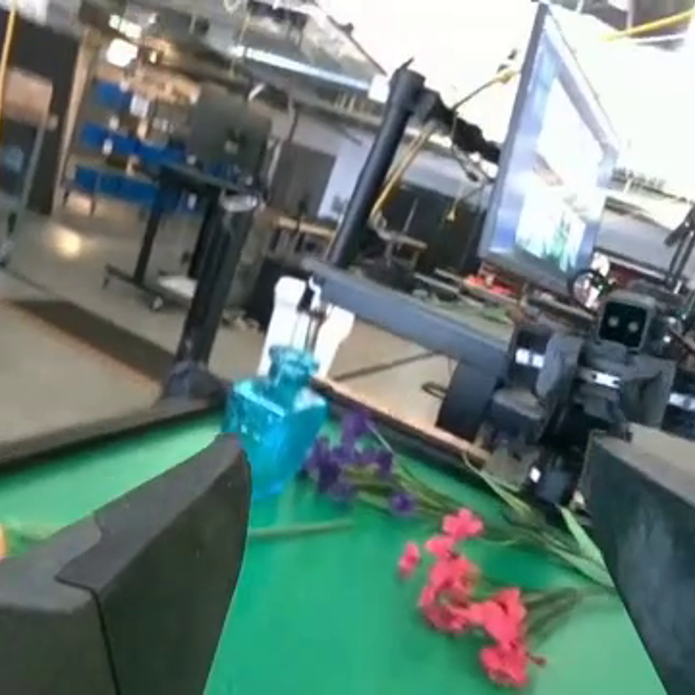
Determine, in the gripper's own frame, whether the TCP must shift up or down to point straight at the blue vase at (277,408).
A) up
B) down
B) down
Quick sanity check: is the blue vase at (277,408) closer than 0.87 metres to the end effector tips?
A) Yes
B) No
A) Yes
